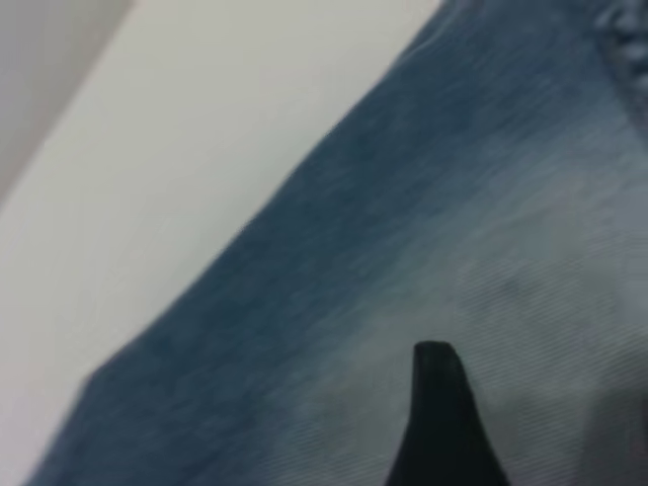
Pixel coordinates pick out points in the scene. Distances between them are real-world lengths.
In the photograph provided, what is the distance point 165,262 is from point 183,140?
0.163 ft

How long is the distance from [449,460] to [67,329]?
18.0cm

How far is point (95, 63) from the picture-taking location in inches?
10.81

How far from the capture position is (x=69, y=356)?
0.221m

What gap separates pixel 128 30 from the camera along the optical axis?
0.898 ft

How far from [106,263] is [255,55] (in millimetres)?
97

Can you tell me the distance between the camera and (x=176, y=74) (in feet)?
0.827

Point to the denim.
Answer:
[406, 253]

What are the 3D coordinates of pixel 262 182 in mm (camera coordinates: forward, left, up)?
(216, 24, 24)

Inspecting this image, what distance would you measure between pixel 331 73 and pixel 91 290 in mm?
117

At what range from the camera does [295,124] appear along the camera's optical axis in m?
0.220

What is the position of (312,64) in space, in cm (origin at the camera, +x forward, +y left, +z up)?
(22.5, 0.7, 6.7)

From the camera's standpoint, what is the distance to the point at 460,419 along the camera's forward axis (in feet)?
0.314

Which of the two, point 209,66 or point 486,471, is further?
point 209,66

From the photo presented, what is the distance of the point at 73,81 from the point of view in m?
0.276

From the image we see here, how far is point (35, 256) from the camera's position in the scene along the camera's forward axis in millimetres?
246

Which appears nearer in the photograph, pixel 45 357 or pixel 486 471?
pixel 486 471
